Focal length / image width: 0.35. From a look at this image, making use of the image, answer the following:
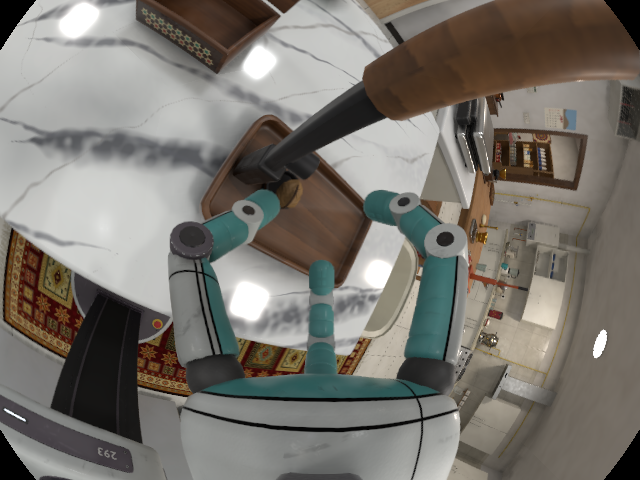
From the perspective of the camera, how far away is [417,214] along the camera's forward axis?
0.256 ft

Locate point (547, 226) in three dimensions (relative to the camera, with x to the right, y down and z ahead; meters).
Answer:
(4.287, -0.254, 2.654)

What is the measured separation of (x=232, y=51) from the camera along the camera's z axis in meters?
0.17

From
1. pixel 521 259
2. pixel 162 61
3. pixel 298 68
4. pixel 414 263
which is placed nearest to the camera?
pixel 162 61

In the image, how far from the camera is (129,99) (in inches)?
5.91

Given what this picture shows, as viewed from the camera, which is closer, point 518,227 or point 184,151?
point 184,151

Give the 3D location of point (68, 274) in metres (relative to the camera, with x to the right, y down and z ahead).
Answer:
(-1.224, 0.168, 0.578)

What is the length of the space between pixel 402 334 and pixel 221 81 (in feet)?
10.38

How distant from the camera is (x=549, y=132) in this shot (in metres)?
1.45

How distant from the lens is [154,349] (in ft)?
3.00

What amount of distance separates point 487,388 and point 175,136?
4741 millimetres

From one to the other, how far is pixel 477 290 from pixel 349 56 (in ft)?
13.00

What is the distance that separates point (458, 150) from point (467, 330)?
338.6 centimetres

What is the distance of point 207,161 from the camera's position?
230 mm

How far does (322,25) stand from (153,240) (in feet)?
1.44

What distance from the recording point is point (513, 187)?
8.835 ft

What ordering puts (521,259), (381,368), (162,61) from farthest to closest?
(521,259)
(381,368)
(162,61)

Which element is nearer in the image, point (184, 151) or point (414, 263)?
point (184, 151)

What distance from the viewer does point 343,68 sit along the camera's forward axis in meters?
0.32

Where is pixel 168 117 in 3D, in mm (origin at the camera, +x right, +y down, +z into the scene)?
(-173, -140, 187)

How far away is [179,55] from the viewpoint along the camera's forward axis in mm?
168

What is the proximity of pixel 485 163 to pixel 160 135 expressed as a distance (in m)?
0.98

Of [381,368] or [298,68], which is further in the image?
[381,368]
